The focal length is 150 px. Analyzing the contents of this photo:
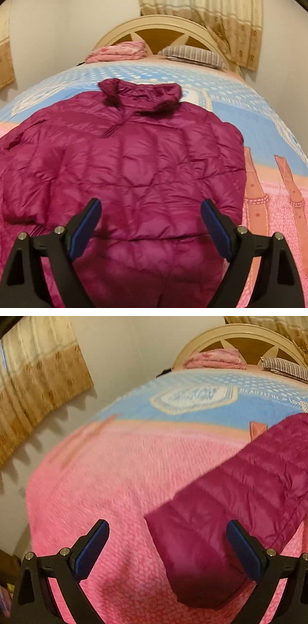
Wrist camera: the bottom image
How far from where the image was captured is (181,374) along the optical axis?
903 mm

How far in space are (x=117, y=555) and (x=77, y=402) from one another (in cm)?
151.0

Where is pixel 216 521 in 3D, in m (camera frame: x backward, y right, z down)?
(-0.127, 0.060, 0.050)

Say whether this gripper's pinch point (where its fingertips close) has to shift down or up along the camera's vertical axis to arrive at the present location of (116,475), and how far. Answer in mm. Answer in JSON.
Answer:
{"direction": "up", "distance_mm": 33}

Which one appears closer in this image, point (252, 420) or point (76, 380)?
point (252, 420)

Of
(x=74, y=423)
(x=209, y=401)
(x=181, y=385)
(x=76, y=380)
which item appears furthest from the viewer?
(x=74, y=423)

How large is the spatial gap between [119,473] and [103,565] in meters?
0.158

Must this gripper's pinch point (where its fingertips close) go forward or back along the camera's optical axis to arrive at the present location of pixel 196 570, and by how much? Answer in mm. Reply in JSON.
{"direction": "back", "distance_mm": 26}

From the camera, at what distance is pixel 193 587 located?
0.095m

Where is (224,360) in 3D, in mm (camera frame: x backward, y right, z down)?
(-885, 577, -969)

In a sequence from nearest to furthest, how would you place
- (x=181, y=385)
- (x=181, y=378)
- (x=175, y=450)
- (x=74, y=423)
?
(x=175, y=450)
(x=181, y=385)
(x=181, y=378)
(x=74, y=423)

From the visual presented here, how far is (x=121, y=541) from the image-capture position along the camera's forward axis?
0.546 feet

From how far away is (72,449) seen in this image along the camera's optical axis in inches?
16.07

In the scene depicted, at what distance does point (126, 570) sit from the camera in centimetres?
13.8

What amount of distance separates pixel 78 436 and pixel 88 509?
35.6 centimetres

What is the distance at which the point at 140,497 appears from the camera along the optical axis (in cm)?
20.9

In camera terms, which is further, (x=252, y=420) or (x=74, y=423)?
(x=74, y=423)

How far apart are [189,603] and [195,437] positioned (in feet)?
0.899

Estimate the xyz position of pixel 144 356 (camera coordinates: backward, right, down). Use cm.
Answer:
(-165.7, -17.6, -165.3)

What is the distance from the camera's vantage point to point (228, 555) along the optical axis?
3.96 inches

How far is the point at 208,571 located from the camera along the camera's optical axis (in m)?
0.097

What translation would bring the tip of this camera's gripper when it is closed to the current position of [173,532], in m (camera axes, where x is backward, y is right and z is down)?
(-0.005, 0.007, 0.018)

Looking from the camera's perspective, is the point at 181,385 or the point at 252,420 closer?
the point at 252,420

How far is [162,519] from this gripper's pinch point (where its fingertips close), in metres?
0.023

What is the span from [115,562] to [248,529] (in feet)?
0.510

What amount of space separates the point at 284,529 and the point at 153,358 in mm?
2248

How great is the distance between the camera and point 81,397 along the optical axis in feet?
4.060
